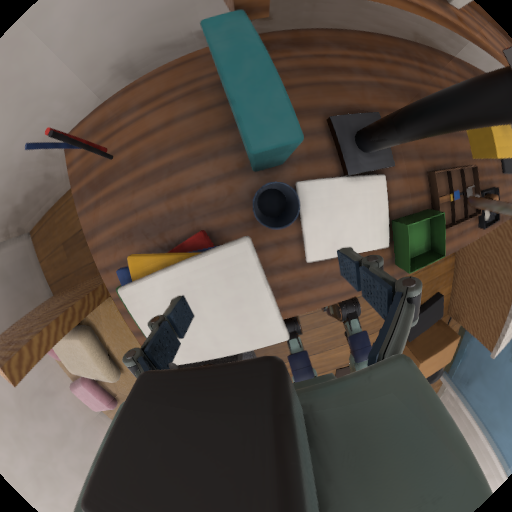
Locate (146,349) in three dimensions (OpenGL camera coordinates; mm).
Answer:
(-69, -59, -105)

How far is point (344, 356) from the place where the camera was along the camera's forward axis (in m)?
1.461

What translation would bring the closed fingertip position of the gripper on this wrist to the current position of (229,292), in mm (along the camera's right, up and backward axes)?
(-45, -30, -136)

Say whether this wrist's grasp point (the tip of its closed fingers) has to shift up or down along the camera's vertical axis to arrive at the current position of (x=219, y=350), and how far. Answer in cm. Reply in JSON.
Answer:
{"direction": "down", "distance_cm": 15.0}

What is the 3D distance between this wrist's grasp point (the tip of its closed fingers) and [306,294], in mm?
283

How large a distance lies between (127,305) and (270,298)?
265 millimetres

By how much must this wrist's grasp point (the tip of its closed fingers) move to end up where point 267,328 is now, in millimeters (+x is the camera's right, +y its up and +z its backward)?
(15, -97, -156)

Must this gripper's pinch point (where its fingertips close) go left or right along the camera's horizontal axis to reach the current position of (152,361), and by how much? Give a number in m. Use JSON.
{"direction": "left", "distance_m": 0.071}

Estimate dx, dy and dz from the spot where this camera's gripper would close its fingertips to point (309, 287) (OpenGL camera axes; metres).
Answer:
(0.110, -0.042, -0.251)

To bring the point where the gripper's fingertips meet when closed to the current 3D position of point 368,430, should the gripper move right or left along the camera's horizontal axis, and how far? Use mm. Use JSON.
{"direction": "right", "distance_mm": 18}

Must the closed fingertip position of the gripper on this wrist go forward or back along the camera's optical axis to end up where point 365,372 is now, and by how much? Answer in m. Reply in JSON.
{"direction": "back", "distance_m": 0.131}

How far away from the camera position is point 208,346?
0.342m

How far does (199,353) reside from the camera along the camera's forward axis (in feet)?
1.143

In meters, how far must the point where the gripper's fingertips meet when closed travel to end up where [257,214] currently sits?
0.158

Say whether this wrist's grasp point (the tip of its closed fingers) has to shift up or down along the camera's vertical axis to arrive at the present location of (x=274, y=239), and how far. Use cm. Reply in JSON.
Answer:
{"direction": "up", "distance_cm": 5.8}

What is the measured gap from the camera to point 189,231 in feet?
1.270

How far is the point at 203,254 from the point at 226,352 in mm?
191

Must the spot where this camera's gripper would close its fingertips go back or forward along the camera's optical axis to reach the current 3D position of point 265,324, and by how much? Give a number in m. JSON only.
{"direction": "forward", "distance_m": 0.154}

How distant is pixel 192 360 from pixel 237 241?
0.261 m

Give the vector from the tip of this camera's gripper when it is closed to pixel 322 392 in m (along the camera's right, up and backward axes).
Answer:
(0.011, -0.006, 0.132)
